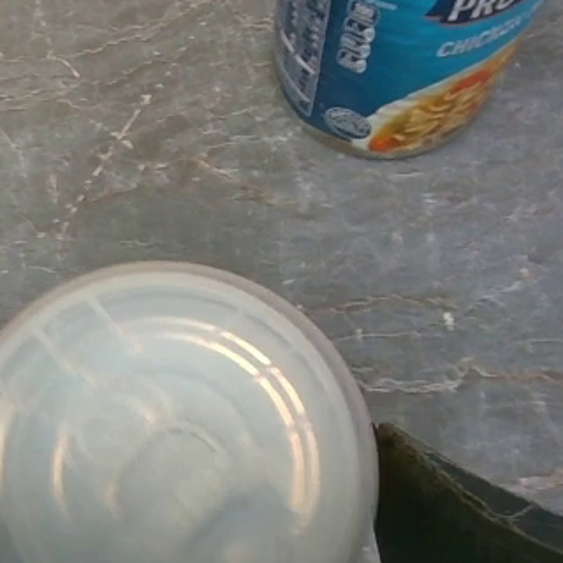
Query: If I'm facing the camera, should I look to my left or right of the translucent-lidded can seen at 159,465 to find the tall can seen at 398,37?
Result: left
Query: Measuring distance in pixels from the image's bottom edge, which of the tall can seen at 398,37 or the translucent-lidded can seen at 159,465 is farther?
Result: the tall can
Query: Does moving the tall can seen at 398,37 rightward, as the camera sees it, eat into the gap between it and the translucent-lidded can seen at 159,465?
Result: no
